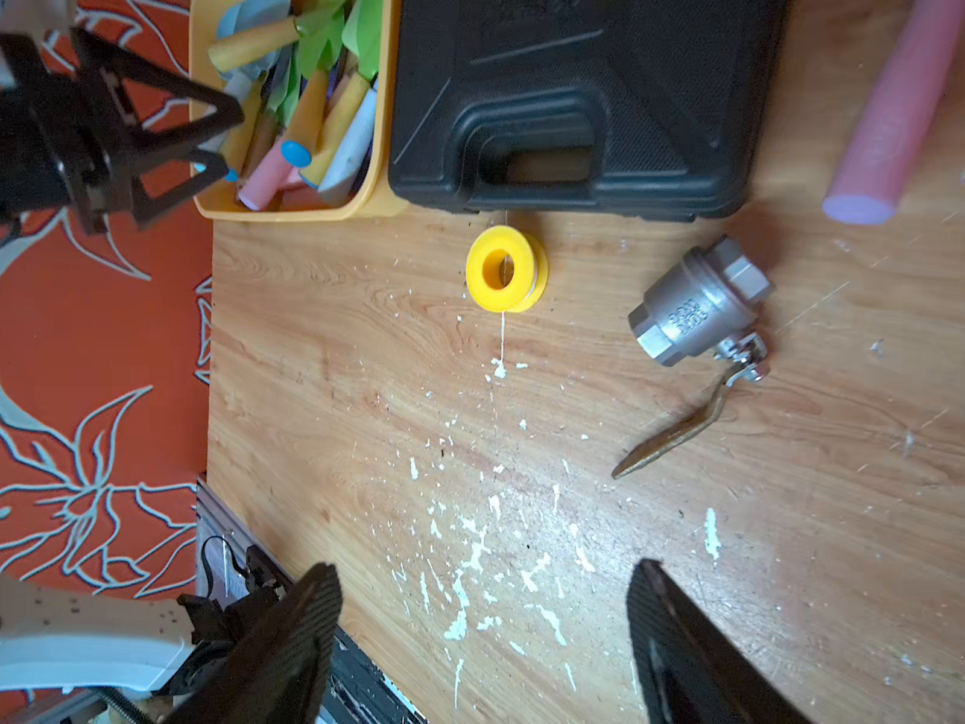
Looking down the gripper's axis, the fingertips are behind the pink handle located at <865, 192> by 11.9 centimeters.
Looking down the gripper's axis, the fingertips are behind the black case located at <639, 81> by 16.6 centimeters.
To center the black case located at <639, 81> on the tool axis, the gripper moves 7.2 centimeters to the right and 11.0 centimeters up.
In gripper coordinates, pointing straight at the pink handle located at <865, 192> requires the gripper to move up.
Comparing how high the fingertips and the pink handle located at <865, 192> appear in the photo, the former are lower.
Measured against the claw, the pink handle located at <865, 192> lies right.
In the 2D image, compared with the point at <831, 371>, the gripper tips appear lower.
